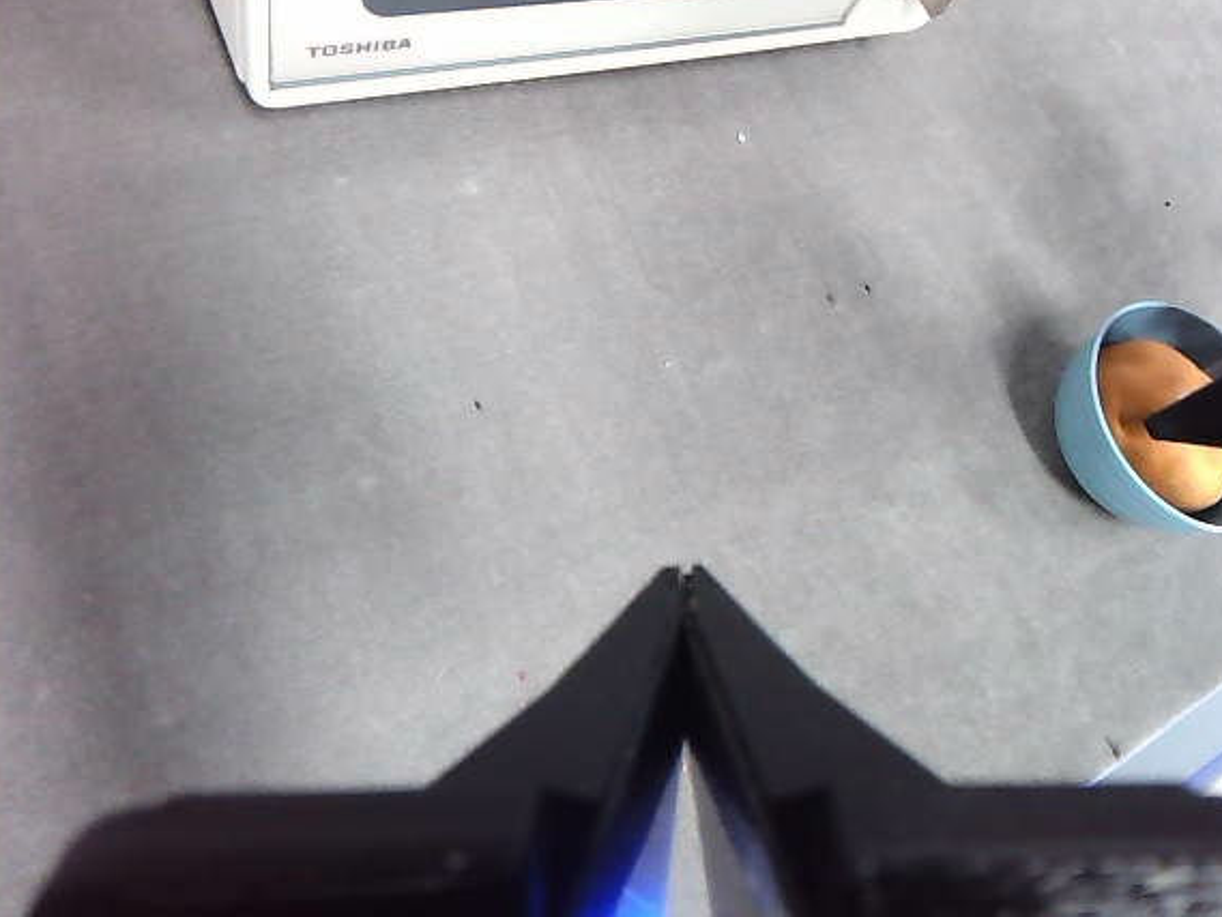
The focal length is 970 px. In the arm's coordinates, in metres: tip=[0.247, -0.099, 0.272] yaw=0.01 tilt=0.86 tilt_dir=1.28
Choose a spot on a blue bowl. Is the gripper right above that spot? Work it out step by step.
Blue bowl: at (1102, 471)
Spot straight below the gripper: (445, 796)
Offset right in the picture: about 0.291 m
Offset up in the picture: about 0.148 m
Picture right, in the arm's axes = (cos(yaw), sin(yaw)) = (cos(0.01), sin(0.01)) = (1.000, 0.010)
Picture up, in the arm's axes = (-sin(yaw), cos(yaw)) = (-0.010, 1.000)
Move = offset right * picture right + offset up * picture up = 0.291 * (1.000, 0.010) + 0.148 * (-0.010, 1.000) = (0.290, 0.151) m
New position = tip + move = (0.247, -0.099) + (0.290, 0.151) = (0.537, 0.052) m
Distance to move = sqrt(0.290^2 + 0.151^2) = 0.327 m
Lined up (within 0.02 m)? 0.327 >= 0.02, so no
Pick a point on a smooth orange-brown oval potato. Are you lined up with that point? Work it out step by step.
Smooth orange-brown oval potato: at (1145, 374)
Spot straight below the gripper: (445, 796)
Offset right in the picture: about 0.312 m
Offset up in the picture: about 0.194 m
Picture right, in the arm's axes = (cos(yaw), sin(yaw)) = (cos(0.01), sin(0.01)) = (1.000, 0.010)
Picture up, in the arm's axes = (-sin(yaw), cos(yaw)) = (-0.010, 1.000)
Move = offset right * picture right + offset up * picture up = 0.312 * (1.000, 0.010) + 0.194 * (-0.010, 1.000) = (0.310, 0.197) m
New position = tip + move = (0.247, -0.099) + (0.310, 0.197) = (0.557, 0.098) m
Distance to move = sqrt(0.310^2 + 0.197^2) = 0.367 m
Lined up (within 0.02 m)? 0.367 >= 0.02, so no
